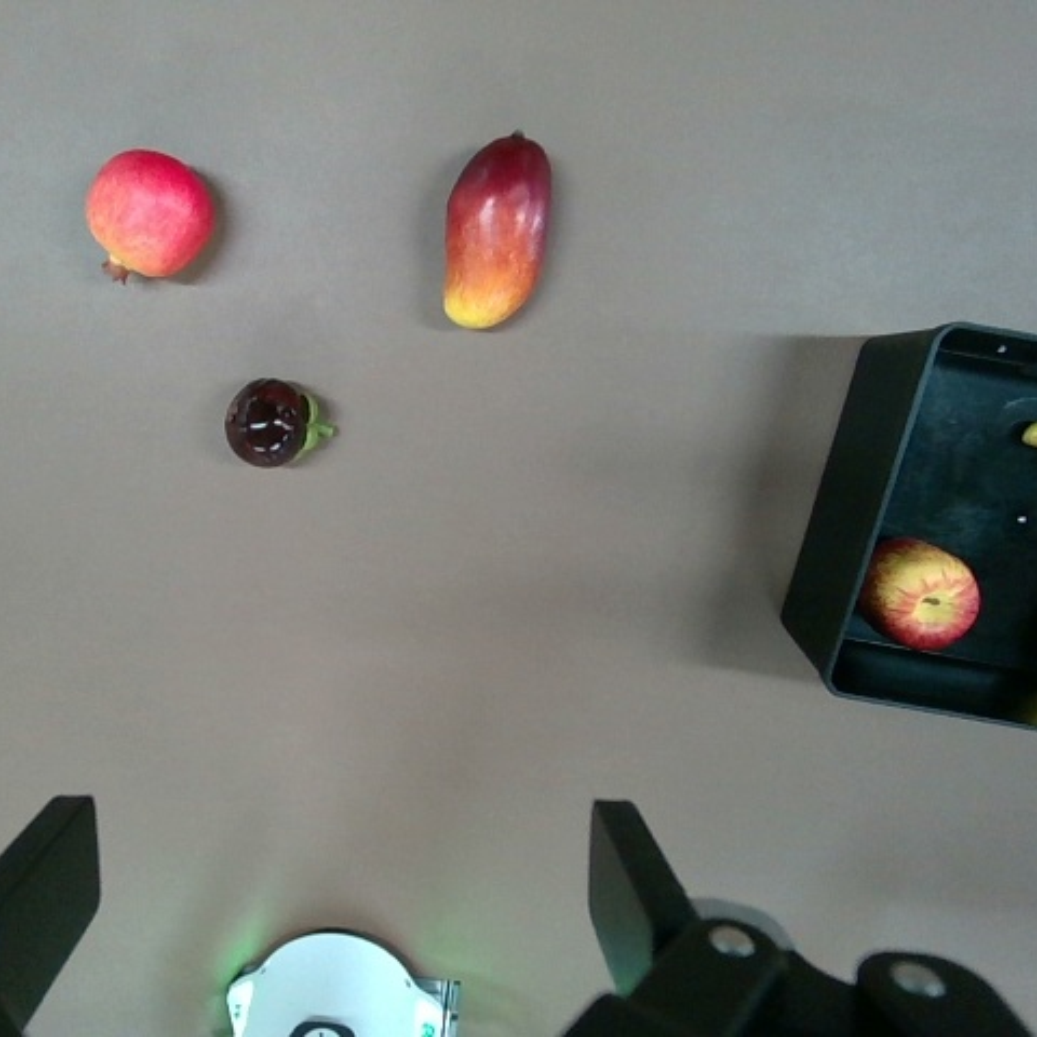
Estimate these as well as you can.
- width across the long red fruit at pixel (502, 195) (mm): 63
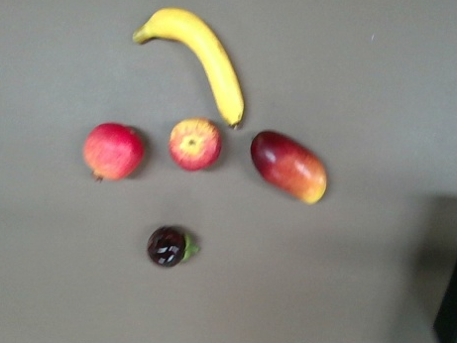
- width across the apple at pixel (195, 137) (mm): 70
